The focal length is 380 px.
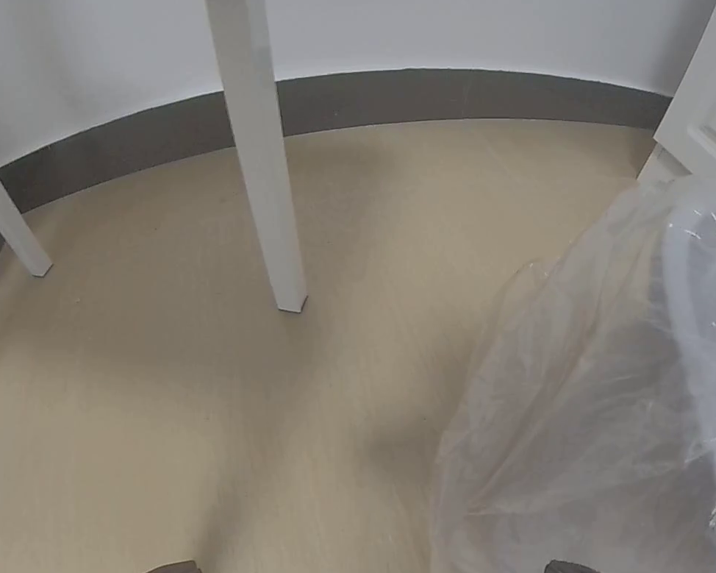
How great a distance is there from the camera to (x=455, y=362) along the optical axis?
1.146 feet

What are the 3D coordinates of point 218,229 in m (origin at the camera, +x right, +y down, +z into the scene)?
(-0.175, -0.077, 0.477)

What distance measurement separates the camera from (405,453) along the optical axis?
0.289 m

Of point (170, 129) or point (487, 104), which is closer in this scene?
point (170, 129)

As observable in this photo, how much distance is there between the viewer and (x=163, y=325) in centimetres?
37.9

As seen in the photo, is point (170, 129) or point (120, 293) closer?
point (120, 293)

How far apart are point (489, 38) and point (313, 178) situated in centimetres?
38.4

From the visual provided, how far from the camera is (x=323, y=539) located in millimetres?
243

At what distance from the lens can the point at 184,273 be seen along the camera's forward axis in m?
0.427

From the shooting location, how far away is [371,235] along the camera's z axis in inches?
18.35

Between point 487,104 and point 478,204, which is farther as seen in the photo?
point 487,104

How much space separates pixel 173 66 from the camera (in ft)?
1.644

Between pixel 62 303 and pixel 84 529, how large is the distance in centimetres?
28.2

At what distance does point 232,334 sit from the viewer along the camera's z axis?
36.9cm

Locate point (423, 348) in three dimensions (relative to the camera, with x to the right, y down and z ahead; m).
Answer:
(0.062, 0.058, 0.359)

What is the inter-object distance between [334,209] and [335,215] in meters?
0.012

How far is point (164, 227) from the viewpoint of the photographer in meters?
0.485

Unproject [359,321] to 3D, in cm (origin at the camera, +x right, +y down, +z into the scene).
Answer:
(0.2, 3.4, 37.9)

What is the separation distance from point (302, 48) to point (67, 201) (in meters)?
0.437

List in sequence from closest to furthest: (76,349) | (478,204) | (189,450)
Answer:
(189,450)
(76,349)
(478,204)

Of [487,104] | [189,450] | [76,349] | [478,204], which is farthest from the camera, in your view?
[487,104]

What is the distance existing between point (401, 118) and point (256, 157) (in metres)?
0.468

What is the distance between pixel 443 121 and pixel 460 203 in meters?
0.250
